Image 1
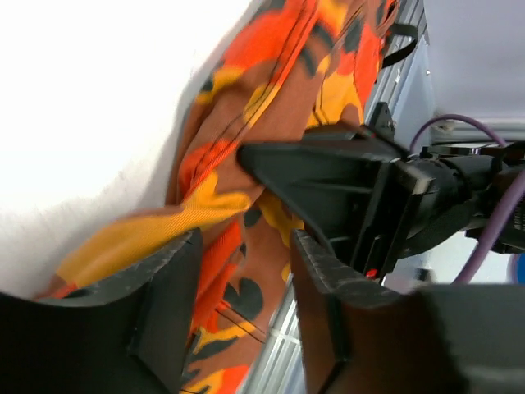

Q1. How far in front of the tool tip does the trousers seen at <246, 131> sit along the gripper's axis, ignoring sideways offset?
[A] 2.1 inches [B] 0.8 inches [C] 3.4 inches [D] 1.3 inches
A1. [A] 2.1 inches

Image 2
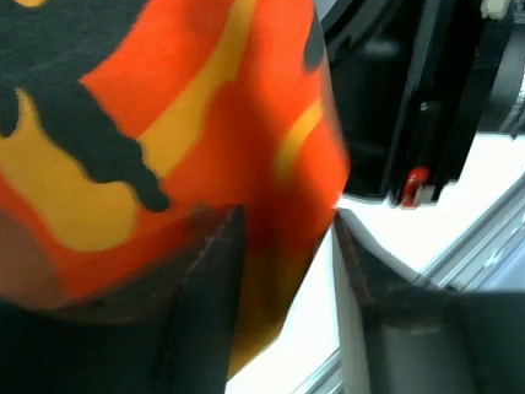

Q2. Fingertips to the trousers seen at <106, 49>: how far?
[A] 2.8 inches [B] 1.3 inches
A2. [A] 2.8 inches

